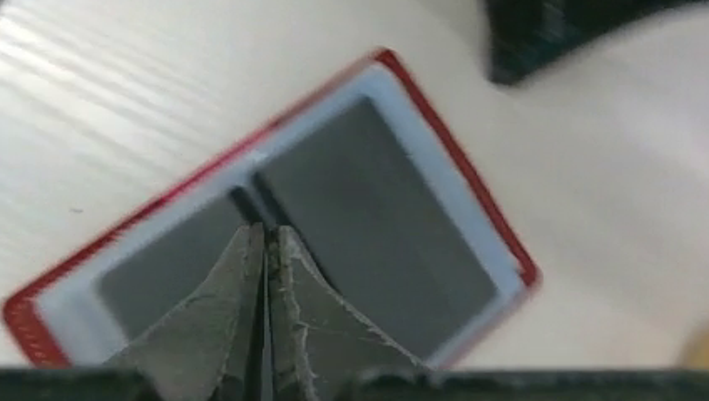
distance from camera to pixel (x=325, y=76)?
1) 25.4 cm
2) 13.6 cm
1

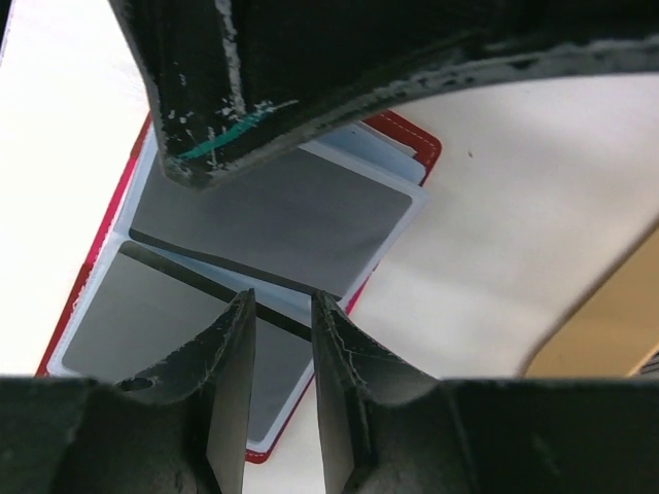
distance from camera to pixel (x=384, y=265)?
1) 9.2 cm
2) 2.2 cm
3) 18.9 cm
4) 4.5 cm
3

